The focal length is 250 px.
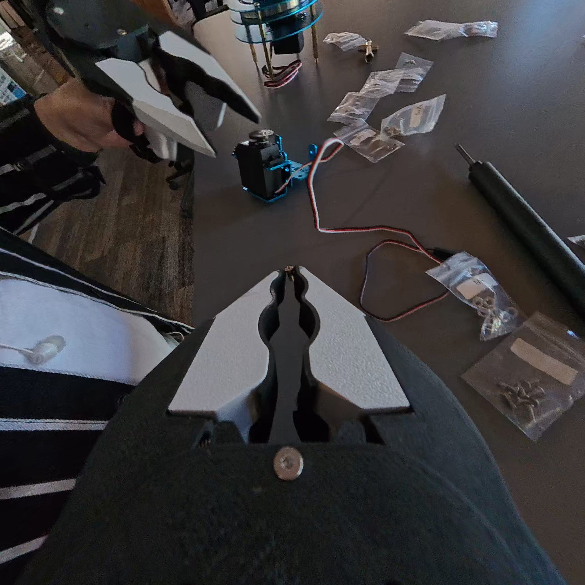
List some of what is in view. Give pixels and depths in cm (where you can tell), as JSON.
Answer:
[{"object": "small metal screw", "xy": [289, 269]}, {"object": "blue tiered assembly", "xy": [275, 19], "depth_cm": 28.6}]

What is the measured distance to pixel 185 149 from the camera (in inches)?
56.23

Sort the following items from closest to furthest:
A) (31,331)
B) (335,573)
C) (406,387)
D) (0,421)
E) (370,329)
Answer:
(335,573) → (406,387) → (370,329) → (0,421) → (31,331)

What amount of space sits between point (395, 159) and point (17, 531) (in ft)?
1.18

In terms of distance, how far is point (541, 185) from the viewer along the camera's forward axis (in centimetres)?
19.4

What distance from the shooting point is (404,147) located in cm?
24.2

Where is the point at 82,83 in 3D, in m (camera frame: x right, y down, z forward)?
(-0.155, -0.155, 0.182)

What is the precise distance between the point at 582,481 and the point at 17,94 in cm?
405.1

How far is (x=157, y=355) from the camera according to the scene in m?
0.22

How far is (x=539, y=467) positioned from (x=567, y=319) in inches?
3.43

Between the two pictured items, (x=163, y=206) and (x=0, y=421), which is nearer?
(x=0, y=421)

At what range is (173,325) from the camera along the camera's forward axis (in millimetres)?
279

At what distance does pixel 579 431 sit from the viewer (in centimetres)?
12.6

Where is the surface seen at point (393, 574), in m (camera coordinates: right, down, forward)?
(0.015, 0.043, 0.038)

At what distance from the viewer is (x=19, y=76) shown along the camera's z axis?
2415 millimetres

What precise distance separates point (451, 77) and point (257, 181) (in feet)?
0.85

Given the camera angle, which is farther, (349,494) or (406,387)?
(406,387)

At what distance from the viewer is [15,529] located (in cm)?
11.9
